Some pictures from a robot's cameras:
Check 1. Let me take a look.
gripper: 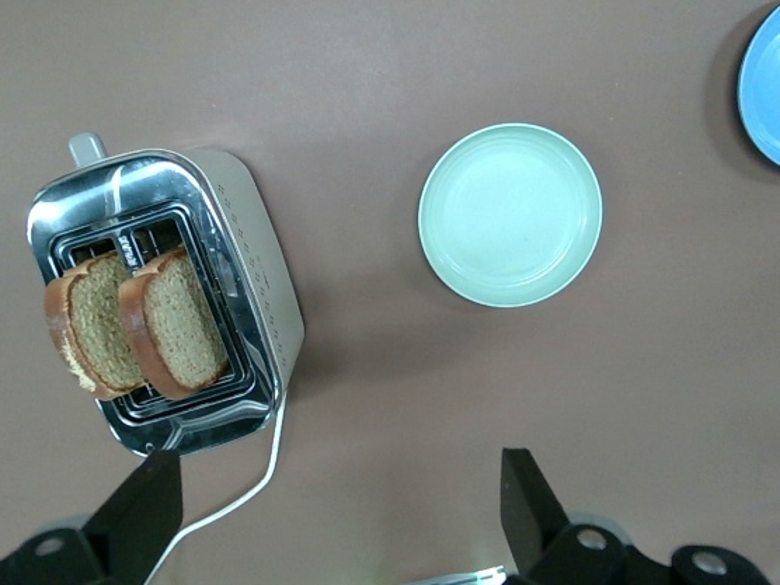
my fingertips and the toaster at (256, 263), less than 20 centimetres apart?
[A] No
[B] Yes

[A] No

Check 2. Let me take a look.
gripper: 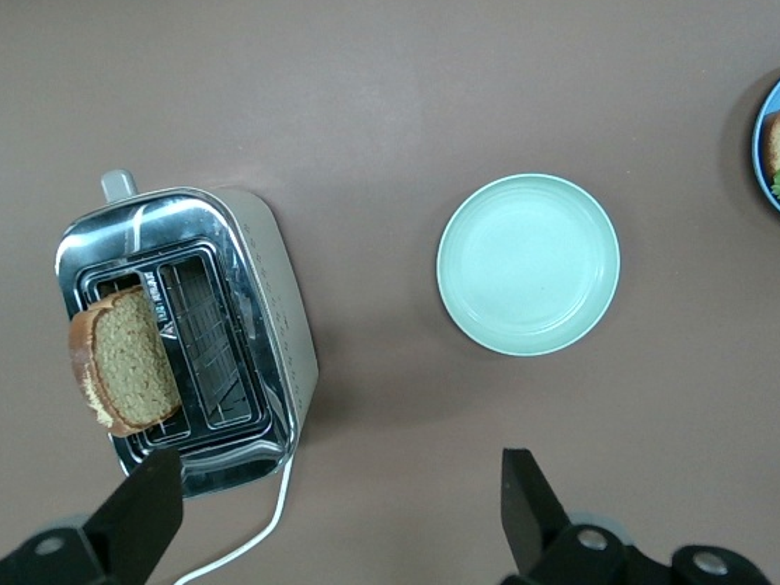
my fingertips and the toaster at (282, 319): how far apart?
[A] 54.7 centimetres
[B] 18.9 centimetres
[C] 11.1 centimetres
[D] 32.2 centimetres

[D] 32.2 centimetres

